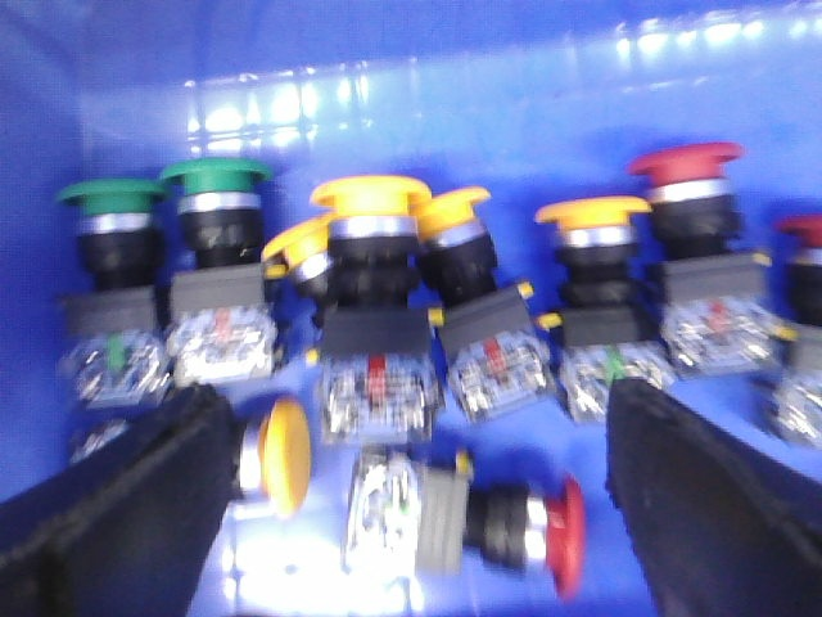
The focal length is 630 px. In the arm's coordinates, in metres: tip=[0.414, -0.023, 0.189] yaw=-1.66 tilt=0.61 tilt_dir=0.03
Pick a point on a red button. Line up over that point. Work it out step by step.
Red button: pixel (514, 519)
Where the gripper would land: (424, 453)
Error right in the image ~ 0.030 m
Error up in the image ~ -0.019 m
Image right, in the arm's axes = (cos(yaw), sin(yaw)) = (cos(-1.66), sin(-1.66)) = (-0.089, -0.996)
Image up, in the arm's axes = (-sin(yaw), cos(yaw)) = (0.996, -0.089)
Move = error right * image right + error up * image up = 0.030 * (-0.089, -0.996) + (-0.019) * (0.996, -0.089) = (-0.022, -0.028) m
New position = tip + move = (0.414, -0.023) + (-0.022, -0.028) = (0.392, -0.051) m
Distance to move = sqrt((-0.022)**2 + (-0.028)**2) = 0.036 m
Lined up before the move (within 0.02 m)? 0.036 >= 0.02, so no
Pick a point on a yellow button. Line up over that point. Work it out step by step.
Yellow button: pixel (278, 456)
Where the gripper would land: (424, 453)
Error right in the image ~ -0.048 m
Error up in the image ~ -0.002 m
Image right, in the arm's axes = (cos(yaw), sin(yaw)) = (cos(-1.66), sin(-1.66)) = (-0.089, -0.996)
Image up, in the arm's axes = (-sin(yaw), cos(yaw)) = (0.996, -0.089)
Move = error right * image right + error up * image up = -0.048 * (-0.089, -0.996) + (-0.002) * (0.996, -0.089) = (0.002, 0.048) m
New position = tip + move = (0.414, -0.023) + (0.002, 0.048) = (0.416, 0.025) m
Distance to move = sqrt(0.002**2 + 0.048**2) = 0.048 m
Lined up before the move (within 0.02 m)? 0.048 >= 0.02, so no
